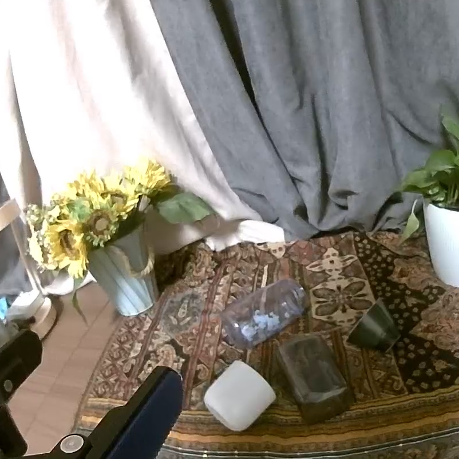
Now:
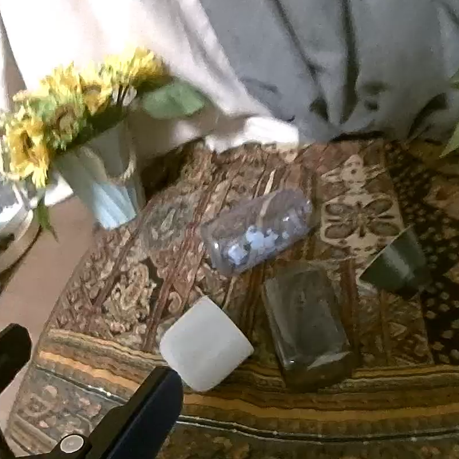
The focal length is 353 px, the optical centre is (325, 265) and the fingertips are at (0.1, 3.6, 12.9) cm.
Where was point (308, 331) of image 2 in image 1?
[315, 378]
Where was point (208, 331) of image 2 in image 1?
[241, 385]
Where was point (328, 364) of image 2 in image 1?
[333, 397]
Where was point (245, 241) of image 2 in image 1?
[253, 322]
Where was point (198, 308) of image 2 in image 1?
[232, 369]
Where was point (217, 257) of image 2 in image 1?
[236, 335]
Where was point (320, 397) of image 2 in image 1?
[328, 426]
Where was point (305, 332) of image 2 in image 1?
[312, 380]
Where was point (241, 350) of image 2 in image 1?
[267, 397]
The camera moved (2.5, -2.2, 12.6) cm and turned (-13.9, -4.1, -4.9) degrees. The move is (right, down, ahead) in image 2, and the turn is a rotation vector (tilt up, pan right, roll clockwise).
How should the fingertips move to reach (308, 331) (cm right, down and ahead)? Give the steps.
Match in image 1: (315, 378)
Lens distortion: too large to triangulate
Depth ≈ 28.6 cm
Right of the camera = (x - centre x) · depth / focal length = (308 - 325) · 28.6 / 353 = -1.4 cm
Down from the camera = (y - centre y) · depth / focal length = (331 - 265) · 28.6 / 353 = 5.3 cm
Offset = (right, down, depth) - fingertips = (-1.4, 5.3, 28.6) - (0.1, 3.6, 12.9) = (-1.5, 1.7, 15.7) cm
If I closed now, would that point be between the fingertips? no
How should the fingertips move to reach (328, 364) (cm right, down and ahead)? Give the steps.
Match in image 1: (333, 397)
Lens distortion: too large to triangulate
Depth ≈ 26.9 cm
Right of the camera ≈ 0.2 cm
Down from the camera ≈ 7.7 cm
Offset = (right, down, depth) - fingertips = (0.2, 7.7, 26.9) - (0.1, 3.6, 12.9) = (0.1, 4.1, 14.0) cm
If I closed now, would that point be between the fingertips? no
